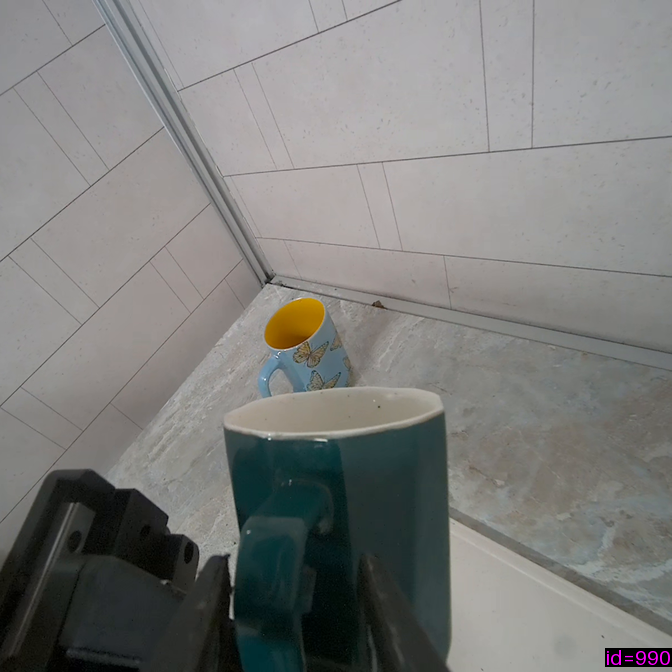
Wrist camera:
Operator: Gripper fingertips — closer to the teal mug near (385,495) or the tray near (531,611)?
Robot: the teal mug
